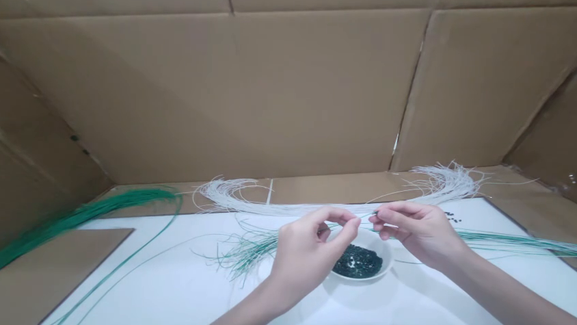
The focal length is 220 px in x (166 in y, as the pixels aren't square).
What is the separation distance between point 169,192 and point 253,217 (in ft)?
0.89

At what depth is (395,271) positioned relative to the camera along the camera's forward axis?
0.29 m

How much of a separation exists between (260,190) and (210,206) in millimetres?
129

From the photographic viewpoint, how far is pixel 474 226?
361 millimetres

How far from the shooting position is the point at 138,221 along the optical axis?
0.49 metres

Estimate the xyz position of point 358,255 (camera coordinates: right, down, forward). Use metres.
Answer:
(0.116, 0.206, 0.322)

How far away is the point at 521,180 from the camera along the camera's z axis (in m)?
0.49

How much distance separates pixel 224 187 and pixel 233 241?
8.99 inches

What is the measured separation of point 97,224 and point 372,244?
0.57m

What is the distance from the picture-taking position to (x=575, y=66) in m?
0.43

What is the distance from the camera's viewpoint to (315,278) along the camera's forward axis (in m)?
0.16

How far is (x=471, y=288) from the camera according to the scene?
166mm

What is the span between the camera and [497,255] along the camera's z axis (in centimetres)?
29.0

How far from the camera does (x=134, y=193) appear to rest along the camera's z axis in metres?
0.60

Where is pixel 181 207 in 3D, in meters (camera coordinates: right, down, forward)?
(-0.249, 0.142, 0.528)

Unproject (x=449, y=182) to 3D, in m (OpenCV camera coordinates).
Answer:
(0.405, 0.064, 0.493)
